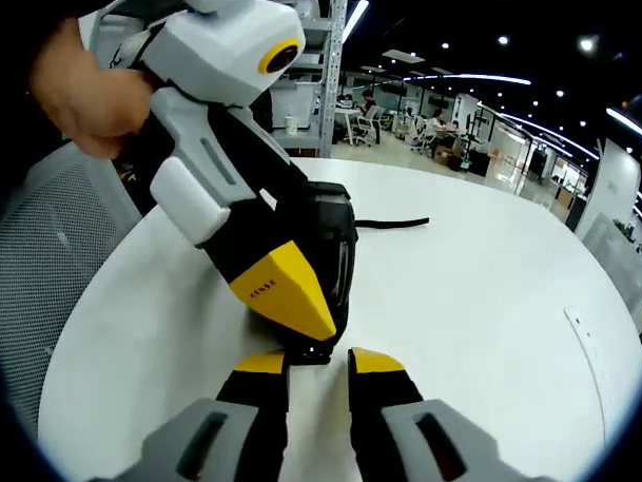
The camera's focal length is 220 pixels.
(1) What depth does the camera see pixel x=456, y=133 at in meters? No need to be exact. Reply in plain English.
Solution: Estimated at 3.7m.
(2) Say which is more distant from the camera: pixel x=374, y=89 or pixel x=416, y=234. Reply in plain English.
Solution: The farther one is pixel x=374, y=89.
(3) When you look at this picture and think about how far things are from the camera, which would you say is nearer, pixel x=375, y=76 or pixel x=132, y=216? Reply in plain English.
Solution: Pixel x=132, y=216 is in front.
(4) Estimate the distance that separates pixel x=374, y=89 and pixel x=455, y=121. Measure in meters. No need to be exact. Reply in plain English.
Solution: Somewhere around 2.3m.
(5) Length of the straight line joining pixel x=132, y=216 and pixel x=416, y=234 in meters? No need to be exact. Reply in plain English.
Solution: Best guess: 0.4m.
